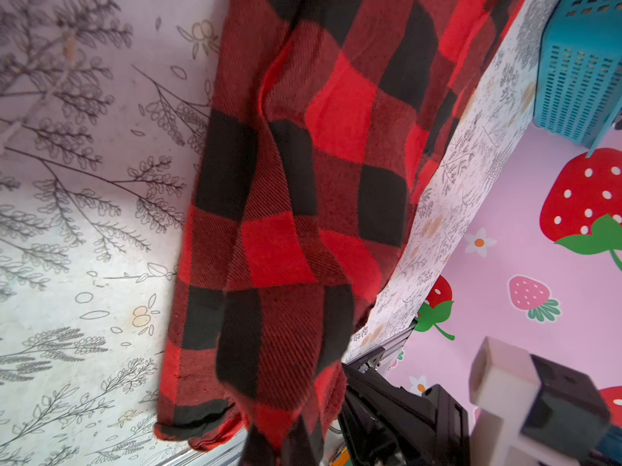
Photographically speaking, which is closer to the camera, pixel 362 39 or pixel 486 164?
pixel 362 39

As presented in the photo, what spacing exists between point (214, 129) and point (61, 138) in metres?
0.054

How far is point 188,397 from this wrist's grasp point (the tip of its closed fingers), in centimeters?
11.2

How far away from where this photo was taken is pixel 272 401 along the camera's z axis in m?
0.076

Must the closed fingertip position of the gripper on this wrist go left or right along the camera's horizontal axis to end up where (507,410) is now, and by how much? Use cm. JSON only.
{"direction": "right", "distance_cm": 11.7}

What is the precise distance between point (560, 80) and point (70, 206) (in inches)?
22.99

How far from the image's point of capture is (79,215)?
90mm

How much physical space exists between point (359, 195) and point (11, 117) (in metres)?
0.155

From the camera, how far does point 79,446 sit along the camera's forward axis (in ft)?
0.433

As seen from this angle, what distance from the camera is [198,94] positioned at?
0.345 feet

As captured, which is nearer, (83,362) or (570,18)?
(83,362)

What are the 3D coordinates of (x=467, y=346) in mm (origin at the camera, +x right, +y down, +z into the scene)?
(362, 252, 653)

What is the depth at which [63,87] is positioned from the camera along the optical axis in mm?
75

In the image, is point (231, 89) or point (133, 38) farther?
point (231, 89)

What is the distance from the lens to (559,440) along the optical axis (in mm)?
146

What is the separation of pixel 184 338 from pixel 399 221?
0.153 meters

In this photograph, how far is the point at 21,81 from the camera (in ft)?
0.224

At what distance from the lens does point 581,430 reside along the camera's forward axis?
0.142m

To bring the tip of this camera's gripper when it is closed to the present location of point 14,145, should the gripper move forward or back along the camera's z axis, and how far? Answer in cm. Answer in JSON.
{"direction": "back", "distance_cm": 2.0}

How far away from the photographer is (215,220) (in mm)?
125

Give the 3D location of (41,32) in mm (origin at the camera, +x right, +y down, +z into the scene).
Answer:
(-77, -54, 68)

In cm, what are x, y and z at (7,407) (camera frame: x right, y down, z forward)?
(-13.4, 7.2, 9.7)

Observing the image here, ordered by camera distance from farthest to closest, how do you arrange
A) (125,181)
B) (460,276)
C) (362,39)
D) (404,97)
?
(460,276), (404,97), (362,39), (125,181)

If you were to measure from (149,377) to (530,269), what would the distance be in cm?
71.1

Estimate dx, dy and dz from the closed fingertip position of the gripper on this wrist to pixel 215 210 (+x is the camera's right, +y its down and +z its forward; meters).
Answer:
(-0.035, -0.065, 0.032)

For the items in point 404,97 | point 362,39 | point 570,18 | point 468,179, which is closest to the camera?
point 362,39

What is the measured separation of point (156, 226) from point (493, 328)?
729 millimetres
